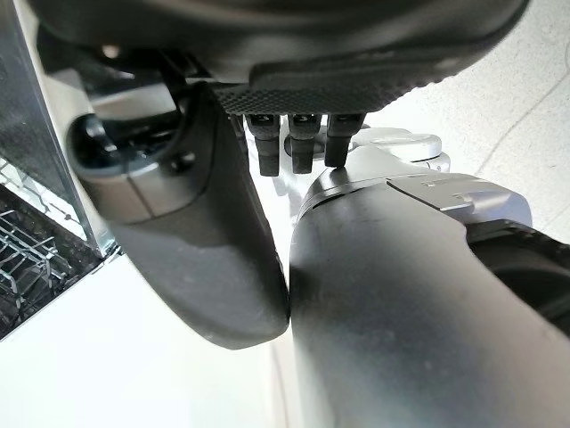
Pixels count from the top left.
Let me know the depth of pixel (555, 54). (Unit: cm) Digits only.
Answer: 54.7
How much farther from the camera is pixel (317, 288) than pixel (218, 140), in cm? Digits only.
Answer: 2.7
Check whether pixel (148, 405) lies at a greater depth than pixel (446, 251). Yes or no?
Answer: yes
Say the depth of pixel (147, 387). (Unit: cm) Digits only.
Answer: 39.9
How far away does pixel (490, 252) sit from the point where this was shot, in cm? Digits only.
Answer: 6.6
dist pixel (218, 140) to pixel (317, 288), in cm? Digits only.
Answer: 5.0
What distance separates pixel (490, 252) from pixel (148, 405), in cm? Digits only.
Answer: 46.6
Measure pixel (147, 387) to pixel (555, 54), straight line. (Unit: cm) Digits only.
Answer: 98.2
